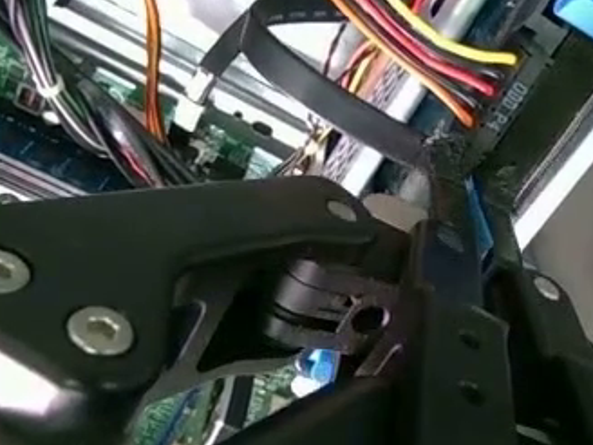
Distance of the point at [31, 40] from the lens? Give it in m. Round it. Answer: It's 0.23 m away.
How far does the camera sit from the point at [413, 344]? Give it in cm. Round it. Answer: 9 cm or so.
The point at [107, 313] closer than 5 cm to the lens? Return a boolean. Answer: false
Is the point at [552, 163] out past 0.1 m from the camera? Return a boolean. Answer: true
